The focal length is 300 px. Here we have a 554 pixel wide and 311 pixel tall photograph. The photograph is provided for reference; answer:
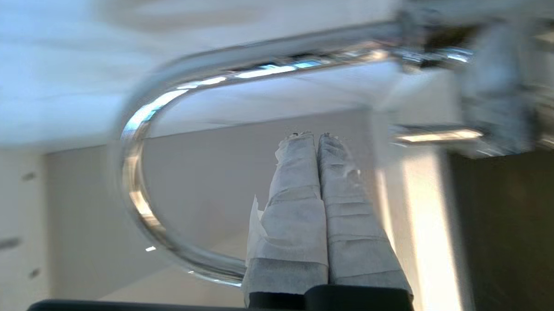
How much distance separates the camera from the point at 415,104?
0.441 meters

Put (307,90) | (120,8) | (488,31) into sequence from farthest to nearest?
(307,90) > (120,8) > (488,31)

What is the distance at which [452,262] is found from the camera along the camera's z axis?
1.332 ft

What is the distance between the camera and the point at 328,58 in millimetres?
186

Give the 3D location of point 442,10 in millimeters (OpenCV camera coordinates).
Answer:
(95, -83, 168)

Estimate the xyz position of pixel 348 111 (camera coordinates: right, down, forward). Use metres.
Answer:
(0.147, -0.091, 0.614)

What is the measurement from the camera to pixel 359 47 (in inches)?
7.28

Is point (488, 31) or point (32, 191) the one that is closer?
point (488, 31)

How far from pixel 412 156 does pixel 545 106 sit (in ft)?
1.123

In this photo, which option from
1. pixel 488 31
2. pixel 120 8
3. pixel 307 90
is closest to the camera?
pixel 488 31

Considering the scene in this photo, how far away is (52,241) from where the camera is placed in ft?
2.144

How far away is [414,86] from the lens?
0.427 meters

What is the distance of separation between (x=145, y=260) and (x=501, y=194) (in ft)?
2.140

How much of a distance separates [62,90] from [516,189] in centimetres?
59.9

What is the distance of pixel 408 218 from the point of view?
1.773 ft

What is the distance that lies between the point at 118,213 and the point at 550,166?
30.23 inches

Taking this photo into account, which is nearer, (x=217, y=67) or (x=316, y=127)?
(x=217, y=67)

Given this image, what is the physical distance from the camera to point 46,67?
11.56 inches

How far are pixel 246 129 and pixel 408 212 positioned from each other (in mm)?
354

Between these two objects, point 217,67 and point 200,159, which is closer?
point 217,67

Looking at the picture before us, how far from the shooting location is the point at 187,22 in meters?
0.261

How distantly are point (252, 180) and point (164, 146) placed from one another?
20.6 cm

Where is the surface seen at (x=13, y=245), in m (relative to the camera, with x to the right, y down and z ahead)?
(-0.510, 0.175, 0.586)
